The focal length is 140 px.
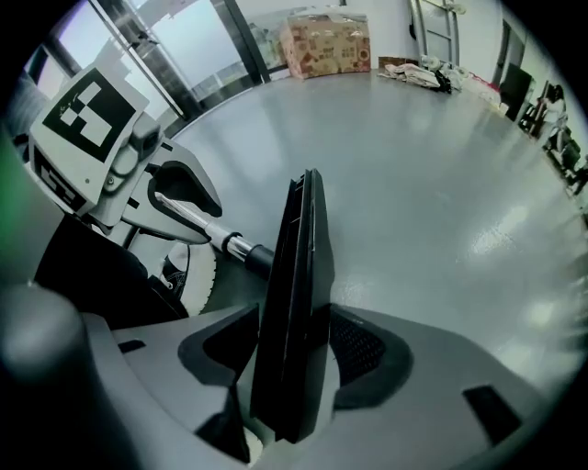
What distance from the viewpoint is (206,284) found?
20.9 centimetres

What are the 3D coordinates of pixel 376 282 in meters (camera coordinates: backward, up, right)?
(-0.154, -0.055, 0.102)

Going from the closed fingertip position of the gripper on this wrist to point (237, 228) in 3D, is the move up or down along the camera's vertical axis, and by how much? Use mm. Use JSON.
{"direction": "up", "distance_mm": 71}

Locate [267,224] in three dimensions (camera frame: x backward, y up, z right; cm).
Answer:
(-23.1, 2.2, -4.3)

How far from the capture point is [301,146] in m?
0.297

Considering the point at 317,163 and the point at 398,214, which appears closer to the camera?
the point at 398,214

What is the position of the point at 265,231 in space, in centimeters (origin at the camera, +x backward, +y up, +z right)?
(-22.6, 1.0, -4.5)

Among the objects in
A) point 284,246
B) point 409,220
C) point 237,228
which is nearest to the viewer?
point 284,246

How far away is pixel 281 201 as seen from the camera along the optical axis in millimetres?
243

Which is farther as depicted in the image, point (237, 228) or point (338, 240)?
point (237, 228)

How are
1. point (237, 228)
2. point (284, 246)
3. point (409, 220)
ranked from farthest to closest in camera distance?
point (237, 228) → point (409, 220) → point (284, 246)

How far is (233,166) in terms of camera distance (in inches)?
13.43

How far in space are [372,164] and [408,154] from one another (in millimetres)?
94

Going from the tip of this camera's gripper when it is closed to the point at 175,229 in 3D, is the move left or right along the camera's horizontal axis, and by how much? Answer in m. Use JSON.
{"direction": "left", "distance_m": 0.135}

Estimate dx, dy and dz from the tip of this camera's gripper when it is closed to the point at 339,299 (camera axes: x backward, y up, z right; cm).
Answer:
(-5.2, -2.3, 6.3)

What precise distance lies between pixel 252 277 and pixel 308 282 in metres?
0.117

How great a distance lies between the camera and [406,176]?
0.197m

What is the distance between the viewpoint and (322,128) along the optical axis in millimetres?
314

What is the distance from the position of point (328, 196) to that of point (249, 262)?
158 millimetres

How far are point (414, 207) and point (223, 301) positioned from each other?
33.3 cm

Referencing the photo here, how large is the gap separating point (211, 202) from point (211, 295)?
0.498 ft

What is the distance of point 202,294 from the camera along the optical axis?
0.665 feet

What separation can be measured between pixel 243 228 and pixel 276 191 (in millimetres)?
92

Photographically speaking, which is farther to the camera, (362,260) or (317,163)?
(317,163)

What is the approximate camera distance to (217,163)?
38.1 centimetres

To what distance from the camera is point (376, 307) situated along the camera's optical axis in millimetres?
143

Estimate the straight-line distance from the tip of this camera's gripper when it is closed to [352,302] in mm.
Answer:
94
